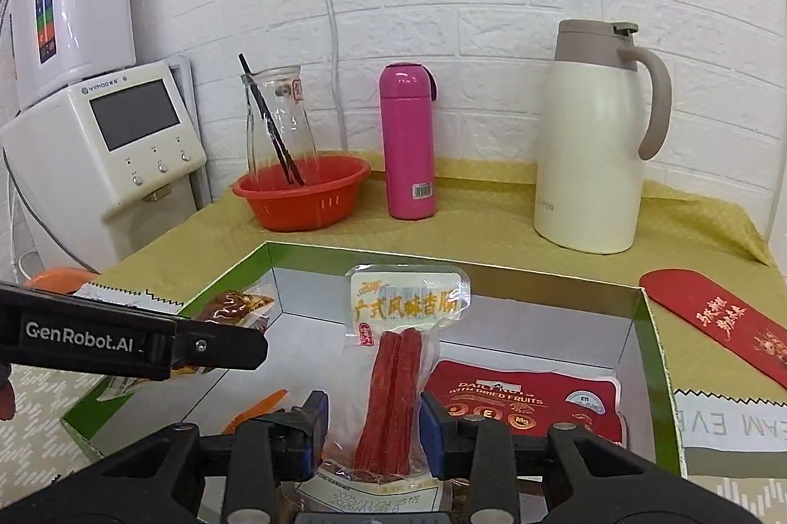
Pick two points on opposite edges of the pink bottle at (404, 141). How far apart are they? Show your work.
Actual span: about 6.1 cm
Endpoints: (383, 141), (433, 141)
Span in pixels = 433 - 383 = 50 px
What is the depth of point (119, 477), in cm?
6.5
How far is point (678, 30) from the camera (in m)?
0.326
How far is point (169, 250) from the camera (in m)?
0.504
